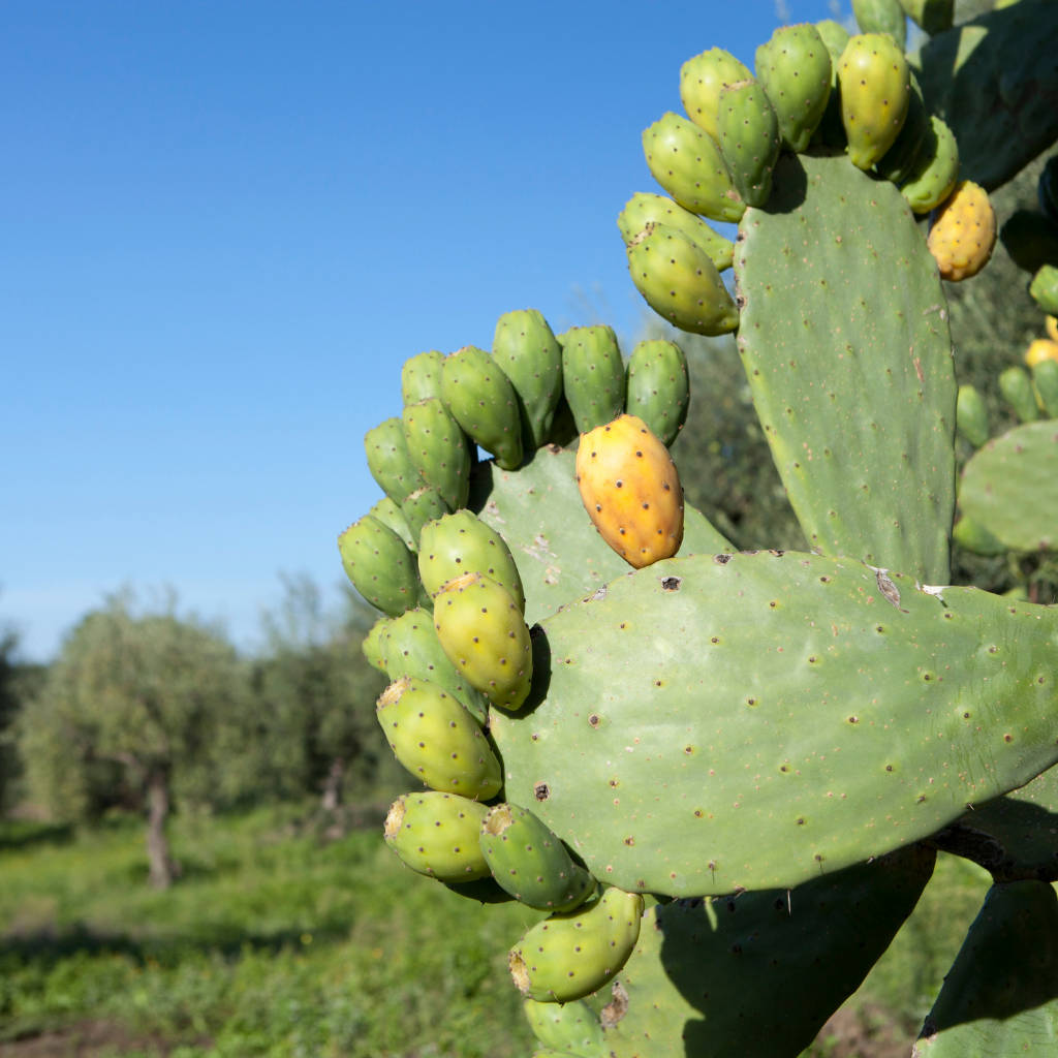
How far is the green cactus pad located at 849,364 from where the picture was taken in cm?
Roughly 96.4 centimetres

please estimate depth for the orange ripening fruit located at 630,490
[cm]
Roughly 84.4 centimetres

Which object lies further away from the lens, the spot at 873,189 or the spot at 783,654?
The spot at 873,189

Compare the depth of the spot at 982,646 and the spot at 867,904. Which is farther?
The spot at 867,904

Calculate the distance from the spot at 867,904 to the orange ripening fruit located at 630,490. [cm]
Roughly 28.7 centimetres

